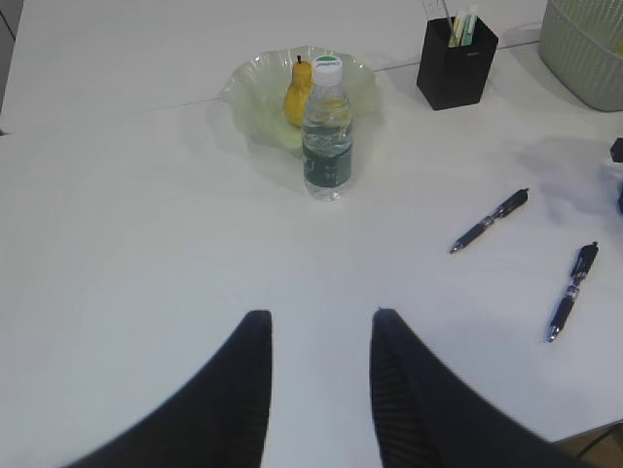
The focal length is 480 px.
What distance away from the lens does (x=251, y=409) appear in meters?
0.090

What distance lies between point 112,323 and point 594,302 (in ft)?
1.648

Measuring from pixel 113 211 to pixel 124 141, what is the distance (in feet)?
0.426

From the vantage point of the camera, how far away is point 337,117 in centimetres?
51.3

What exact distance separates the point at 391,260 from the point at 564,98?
0.407 m

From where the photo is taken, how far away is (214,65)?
2.621 feet

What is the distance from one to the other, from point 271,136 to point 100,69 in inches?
13.65

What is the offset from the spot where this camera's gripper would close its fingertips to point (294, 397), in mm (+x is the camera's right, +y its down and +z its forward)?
(-19, 135, 327)

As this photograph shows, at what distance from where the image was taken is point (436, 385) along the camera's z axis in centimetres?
8.3

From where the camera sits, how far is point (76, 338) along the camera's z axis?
491 mm

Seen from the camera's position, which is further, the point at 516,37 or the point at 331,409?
the point at 516,37

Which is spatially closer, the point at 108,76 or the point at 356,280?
the point at 356,280

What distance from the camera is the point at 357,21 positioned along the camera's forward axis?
87.7 cm

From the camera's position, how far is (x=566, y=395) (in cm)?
44.5

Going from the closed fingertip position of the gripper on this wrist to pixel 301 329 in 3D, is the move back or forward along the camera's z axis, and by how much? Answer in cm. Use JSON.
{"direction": "forward", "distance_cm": 37.0}

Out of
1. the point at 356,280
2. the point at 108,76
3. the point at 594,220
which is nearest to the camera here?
the point at 356,280

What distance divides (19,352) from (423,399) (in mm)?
520

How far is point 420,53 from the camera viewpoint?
0.809m

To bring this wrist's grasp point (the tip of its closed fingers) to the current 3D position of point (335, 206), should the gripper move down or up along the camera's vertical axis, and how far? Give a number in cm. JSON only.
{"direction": "up", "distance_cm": 4.6}

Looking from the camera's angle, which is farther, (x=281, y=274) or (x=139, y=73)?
(x=139, y=73)

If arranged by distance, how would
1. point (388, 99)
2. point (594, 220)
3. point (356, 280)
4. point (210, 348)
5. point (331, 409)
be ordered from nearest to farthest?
point (331, 409) < point (210, 348) < point (356, 280) < point (594, 220) < point (388, 99)

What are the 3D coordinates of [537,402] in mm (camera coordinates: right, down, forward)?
(206, 168, 441)

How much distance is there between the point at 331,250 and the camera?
55.3 centimetres

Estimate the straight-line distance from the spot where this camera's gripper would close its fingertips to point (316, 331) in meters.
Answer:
0.378

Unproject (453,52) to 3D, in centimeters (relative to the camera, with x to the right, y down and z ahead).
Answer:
(18.6, -21.9, 63.7)

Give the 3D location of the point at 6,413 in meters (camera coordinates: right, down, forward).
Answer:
(-0.283, 0.181, 0.445)

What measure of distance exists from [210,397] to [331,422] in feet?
1.271
